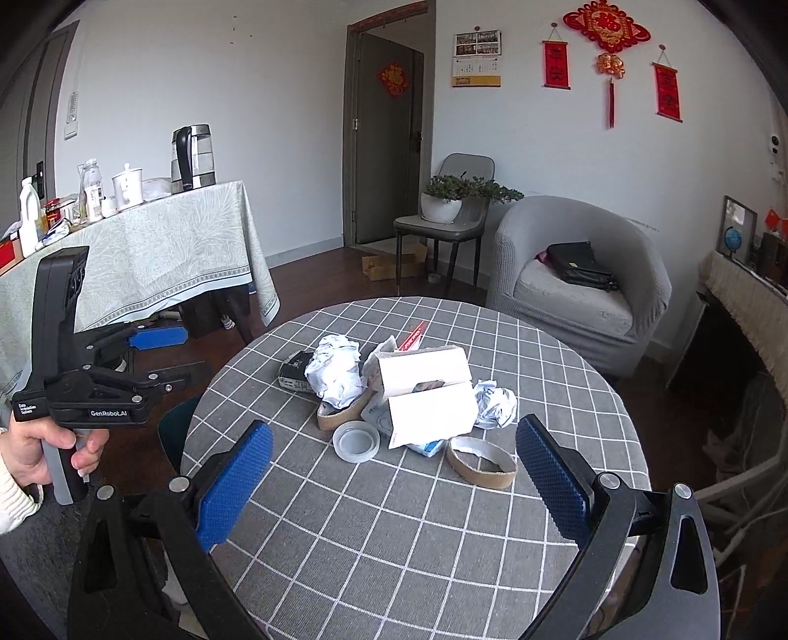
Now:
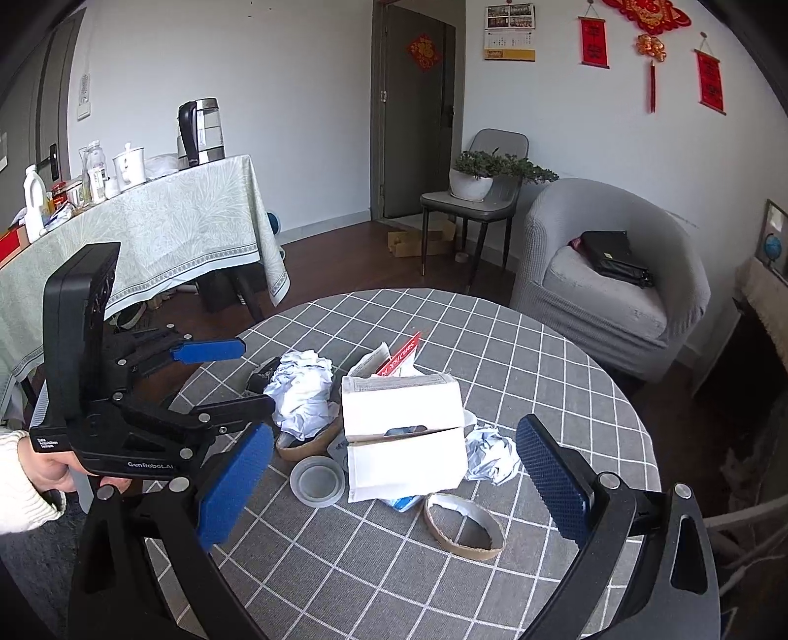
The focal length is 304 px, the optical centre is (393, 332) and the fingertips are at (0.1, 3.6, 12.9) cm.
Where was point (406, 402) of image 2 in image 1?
[427, 363]
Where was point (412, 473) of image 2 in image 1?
[436, 419]
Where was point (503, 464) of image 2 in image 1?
[504, 407]
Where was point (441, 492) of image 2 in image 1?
[459, 436]
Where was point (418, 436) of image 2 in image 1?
[438, 388]
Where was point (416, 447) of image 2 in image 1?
[437, 397]
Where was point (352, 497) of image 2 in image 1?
[392, 443]
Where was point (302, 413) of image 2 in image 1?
[342, 383]
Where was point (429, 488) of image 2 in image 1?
[450, 432]
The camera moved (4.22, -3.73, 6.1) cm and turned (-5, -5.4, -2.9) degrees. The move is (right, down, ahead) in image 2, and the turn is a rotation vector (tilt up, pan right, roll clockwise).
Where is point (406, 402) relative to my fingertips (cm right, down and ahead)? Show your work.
Same point in image 1: (427, 363)
Lens distortion: small
Corrected for the turn = (427, 363) rotated by (5, 5.4, 2.9) degrees = (455, 339)
Parallax in y = 339 − 402 = -63 px
Pixels from centre = 339 − 332 = 7 px
Depth = (focal length × move down − pixels from centre × move ahead) / parallax = (304 × (-3.73) − 7 × 6.1) / (-63) = (-1133.92 − 42.7) / (-63) = -1176.62 / (-63) = 18.7 cm
Right of the camera = (x − centre x) × depth / focal length = (406 − 393) × 18.7 / 304 = 0.8 cm
Down from the camera = (y − centre y) × depth / focal length = (402 − 332) × 18.7 / 304 = 4.3 cm
From the fingertips = (right, down, depth) − fingertips = (0.8, 4.3, 18.7) − (0.1, 3.6, 12.9) = (0.7, 0.7, 5.8) cm
Between the fingers? no
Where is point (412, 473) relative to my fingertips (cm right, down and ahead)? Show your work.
Same point in image 1: (436, 419)
Lens distortion: too large to triangulate
Depth ≈ 16.8 cm
Right of the camera ≈ 1.2 cm
Down from the camera ≈ 8.5 cm
From the fingertips = (right, down, depth) − fingertips = (1.2, 8.5, 16.8) − (0.1, 3.6, 12.9) = (1.1, 4.9, 3.9) cm
Between the fingers? no
